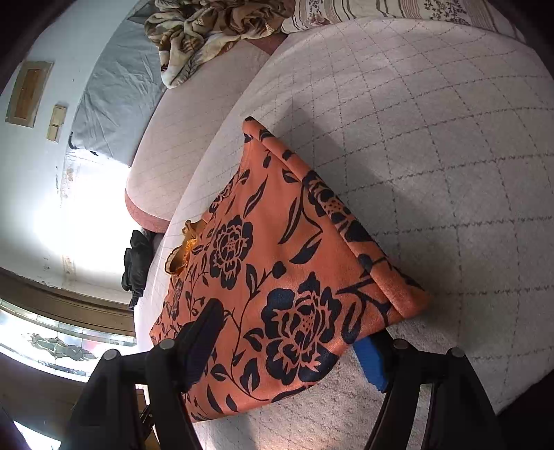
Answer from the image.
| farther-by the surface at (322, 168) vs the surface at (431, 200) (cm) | 7.5 |
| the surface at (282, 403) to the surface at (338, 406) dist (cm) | 5.3 |
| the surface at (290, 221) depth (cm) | 14.3 |
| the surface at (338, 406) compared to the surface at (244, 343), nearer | surface at (338, 406) |
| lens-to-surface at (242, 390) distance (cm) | 13.5 |
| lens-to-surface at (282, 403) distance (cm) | 13.6 |
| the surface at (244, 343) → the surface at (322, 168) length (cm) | 15.4 |
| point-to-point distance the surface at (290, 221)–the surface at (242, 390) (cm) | 13.5 |
